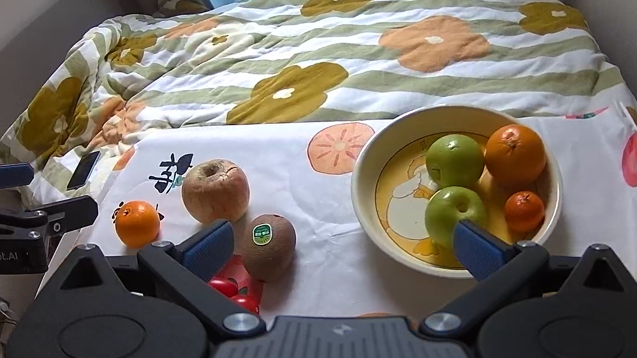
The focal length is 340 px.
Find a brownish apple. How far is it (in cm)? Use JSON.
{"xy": [214, 187], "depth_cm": 31.5}
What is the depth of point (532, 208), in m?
0.257
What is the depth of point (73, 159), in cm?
81.2
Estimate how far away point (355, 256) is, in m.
0.301
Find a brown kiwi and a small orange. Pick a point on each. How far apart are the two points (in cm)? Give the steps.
Brown kiwi: pixel (268, 248), depth ≈ 28.5 cm
Small orange: pixel (137, 219), depth ≈ 33.0 cm
Offset across the image ≈ 16.4 cm
Depth offset = 33.0 - 28.5 = 4.5 cm
Total distance = √(offset across the image² + depth offset²) = √(16.4² + 4.5²) = 17.0 cm
